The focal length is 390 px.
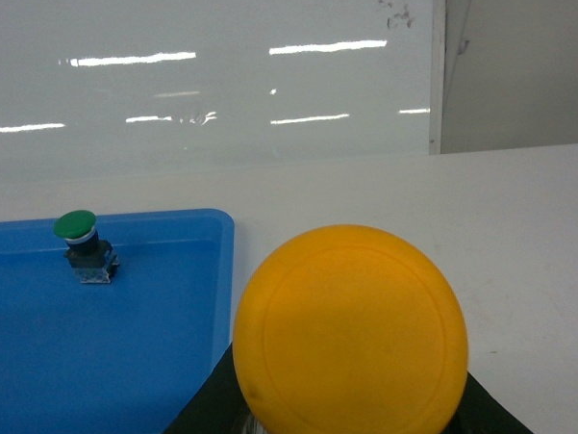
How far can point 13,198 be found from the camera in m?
0.551

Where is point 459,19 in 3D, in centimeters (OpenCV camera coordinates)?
(25.1, -29.2, 56.4)

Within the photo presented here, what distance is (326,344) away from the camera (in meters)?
0.063

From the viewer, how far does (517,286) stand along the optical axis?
401 millimetres

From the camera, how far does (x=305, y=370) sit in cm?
6.2

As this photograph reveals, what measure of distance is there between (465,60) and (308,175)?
12.27 inches

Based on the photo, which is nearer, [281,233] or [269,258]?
[269,258]

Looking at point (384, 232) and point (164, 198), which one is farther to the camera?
point (164, 198)

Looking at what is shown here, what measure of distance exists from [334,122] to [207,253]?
0.299 m

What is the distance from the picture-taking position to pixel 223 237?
418 millimetres

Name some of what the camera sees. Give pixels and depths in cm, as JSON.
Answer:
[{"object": "round orange-yellow button", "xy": [350, 333], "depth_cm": 6.4}]

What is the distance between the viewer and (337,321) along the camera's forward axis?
64 mm

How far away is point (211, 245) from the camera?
44.8 centimetres

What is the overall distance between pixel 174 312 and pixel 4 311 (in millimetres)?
175

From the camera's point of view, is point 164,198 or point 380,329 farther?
point 164,198

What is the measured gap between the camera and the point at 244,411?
0.062 metres

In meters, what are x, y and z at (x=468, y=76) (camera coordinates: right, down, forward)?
(0.289, -0.226, 0.614)

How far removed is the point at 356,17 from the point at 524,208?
357 mm
